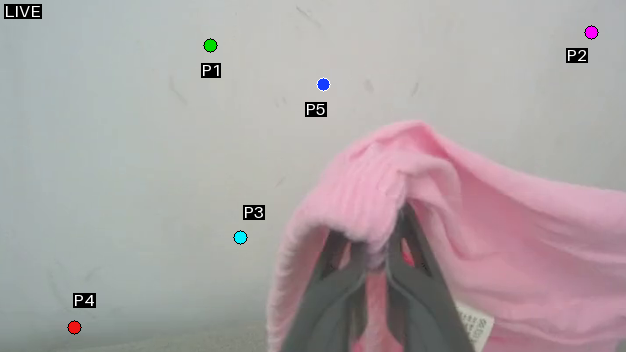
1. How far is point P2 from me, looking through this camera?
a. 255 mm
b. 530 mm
b.
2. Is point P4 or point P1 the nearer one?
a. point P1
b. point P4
a.
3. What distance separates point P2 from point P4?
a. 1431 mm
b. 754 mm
b.
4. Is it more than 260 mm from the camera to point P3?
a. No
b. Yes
b.
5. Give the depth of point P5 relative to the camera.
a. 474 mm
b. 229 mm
a.
